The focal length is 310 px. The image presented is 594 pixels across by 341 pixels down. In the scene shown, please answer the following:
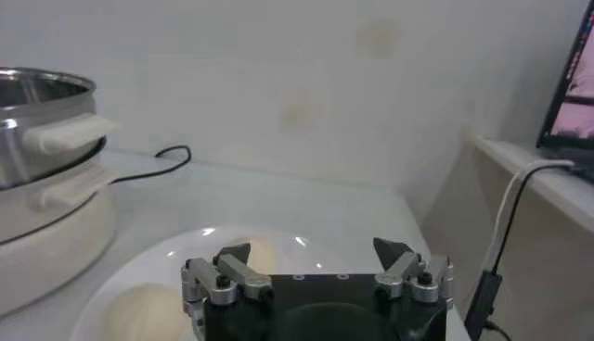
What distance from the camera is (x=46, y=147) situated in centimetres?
28.5

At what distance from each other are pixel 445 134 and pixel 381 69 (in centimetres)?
20.1

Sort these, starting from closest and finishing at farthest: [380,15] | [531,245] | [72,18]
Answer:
[380,15] < [72,18] < [531,245]

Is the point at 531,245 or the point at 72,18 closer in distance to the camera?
the point at 72,18

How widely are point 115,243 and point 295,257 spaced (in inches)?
10.63

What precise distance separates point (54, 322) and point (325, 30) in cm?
60.1

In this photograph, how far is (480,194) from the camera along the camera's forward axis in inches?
28.02

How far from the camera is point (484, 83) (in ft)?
1.998

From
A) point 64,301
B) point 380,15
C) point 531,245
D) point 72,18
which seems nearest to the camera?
point 64,301

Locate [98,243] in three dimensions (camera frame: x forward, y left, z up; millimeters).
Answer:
(416, 276, -93)

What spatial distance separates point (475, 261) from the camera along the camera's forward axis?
2.593 ft

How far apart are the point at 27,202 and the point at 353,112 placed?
21.44 inches

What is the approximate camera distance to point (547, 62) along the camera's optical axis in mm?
585

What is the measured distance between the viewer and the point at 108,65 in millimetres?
650

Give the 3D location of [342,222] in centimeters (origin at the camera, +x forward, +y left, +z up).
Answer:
(57.1, -7.9, -8.8)

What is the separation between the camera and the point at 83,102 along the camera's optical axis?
13.67 inches

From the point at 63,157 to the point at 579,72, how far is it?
0.770 meters

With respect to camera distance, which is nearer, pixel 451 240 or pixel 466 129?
pixel 466 129

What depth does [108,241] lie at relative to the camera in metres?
0.441

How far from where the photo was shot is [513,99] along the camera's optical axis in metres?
0.618

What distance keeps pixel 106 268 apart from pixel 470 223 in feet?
2.485

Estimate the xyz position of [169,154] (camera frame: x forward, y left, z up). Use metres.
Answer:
(0.723, 0.309, 0.051)
